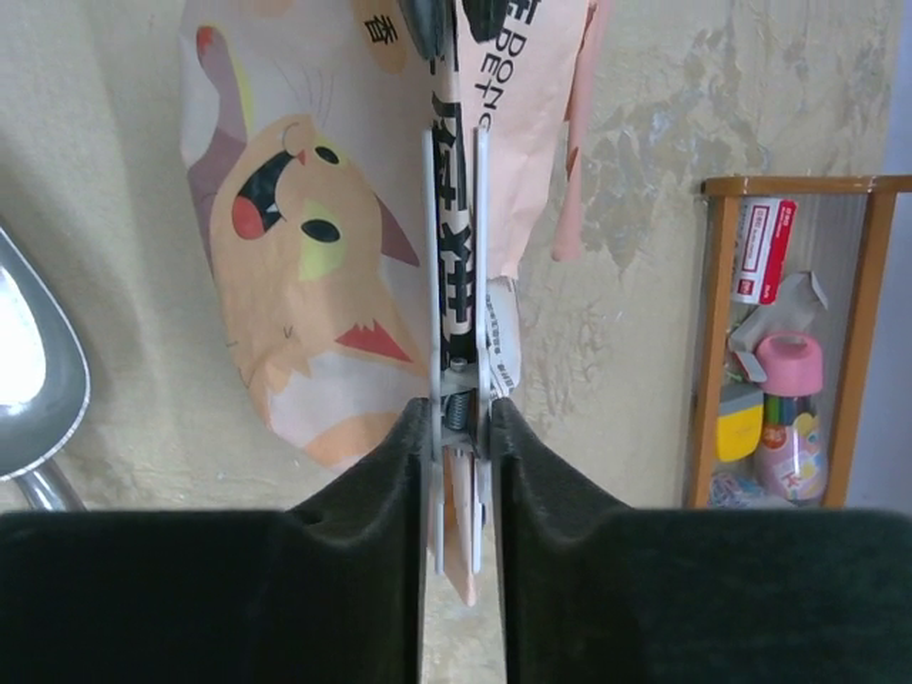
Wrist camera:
How far do I shift left or right to line up with the silver scoop @ (43,359)? I need it in centimeters. Return JSON. Count right as positive.
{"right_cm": -18.3}

Depth estimate for the silver scoop @ (43,359), please. I need it in centimeters. Return JSON.
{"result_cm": 24.1}

